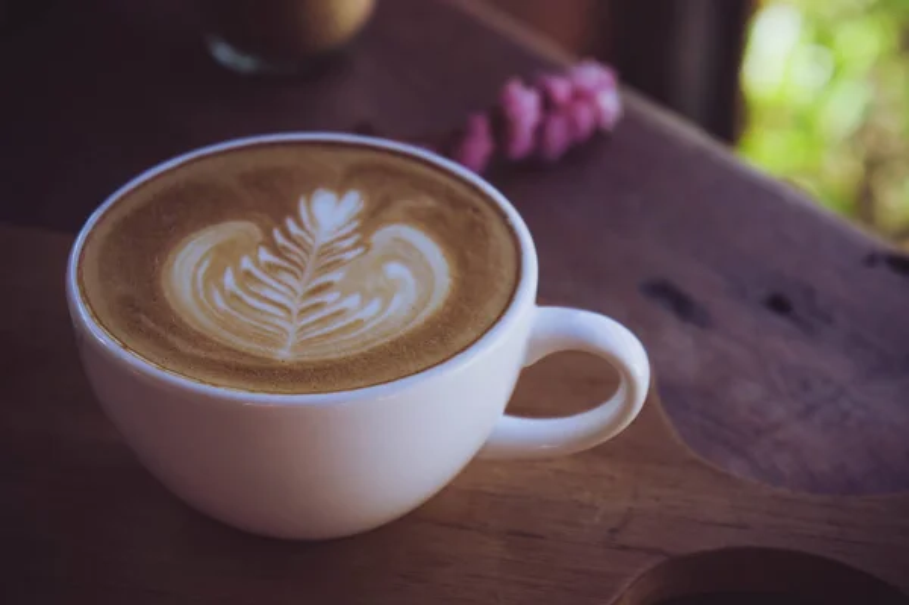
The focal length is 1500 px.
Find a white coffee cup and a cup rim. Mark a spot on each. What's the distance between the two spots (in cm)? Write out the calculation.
White coffee cup: pixel (358, 425), depth: about 29.2 cm
Cup rim: pixel (331, 396), depth: about 29.0 cm
Gap across the image: about 0.8 cm
Depth gap = 29.2 - 29.0 = 0.2 cm
Total distance = sqrt(gap across the image^2 + depth gap^2) = sqrt(0.8^2 + 0.2^2) = 0.8 cm
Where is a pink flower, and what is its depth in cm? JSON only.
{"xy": [520, 117], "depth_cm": 46.3}
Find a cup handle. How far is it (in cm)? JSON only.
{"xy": [588, 422], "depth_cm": 32.6}
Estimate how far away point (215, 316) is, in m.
0.316
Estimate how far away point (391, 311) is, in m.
0.320
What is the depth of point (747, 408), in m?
0.375
